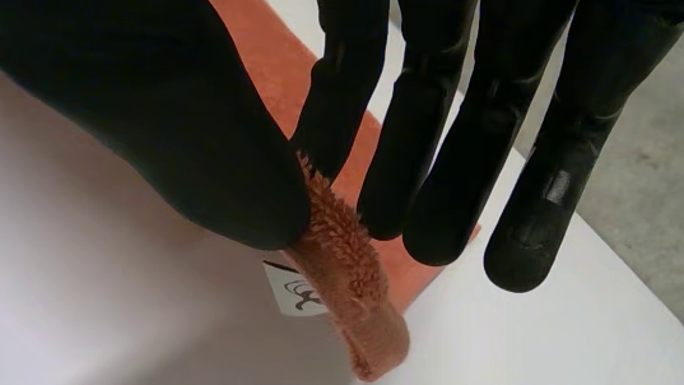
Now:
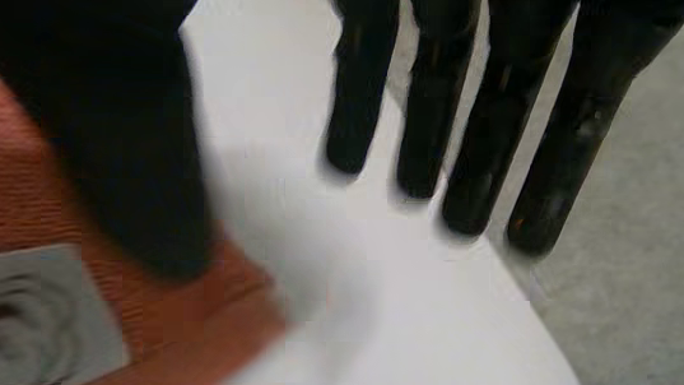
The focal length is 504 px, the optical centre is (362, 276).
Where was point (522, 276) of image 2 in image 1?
[624, 252]
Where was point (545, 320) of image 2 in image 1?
[651, 285]
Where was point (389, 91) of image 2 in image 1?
hidden
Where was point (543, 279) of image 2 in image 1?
[642, 253]
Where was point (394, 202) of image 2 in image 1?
hidden
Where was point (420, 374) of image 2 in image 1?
[538, 318]
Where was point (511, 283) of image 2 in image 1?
[615, 259]
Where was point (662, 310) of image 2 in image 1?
out of view
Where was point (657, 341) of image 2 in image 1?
out of view
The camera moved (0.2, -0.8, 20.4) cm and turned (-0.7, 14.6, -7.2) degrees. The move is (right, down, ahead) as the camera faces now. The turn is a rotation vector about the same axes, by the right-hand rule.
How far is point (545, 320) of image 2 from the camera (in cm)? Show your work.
Same point in image 1: (651, 285)
Lens distortion: small
Without the rotation = (651, 285) rotated by (0.7, -14.6, 7.2) degrees = (497, 303)
Shift in x = 497 - 545 = -48 px
Pixels from centre = 497 - 362 = 135 px
Depth = (focal length * move right - pixels from centre * move ahead) / shift = (504 * 0.2 - 135 * 20.4) / (-48) = (100.8 - 2754) / (-48) = -2653.2 / (-48) = 55.3 cm
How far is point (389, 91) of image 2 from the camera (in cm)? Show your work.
Same point in image 1: hidden, so can't triangulate
Depth ≈ 53.1 cm
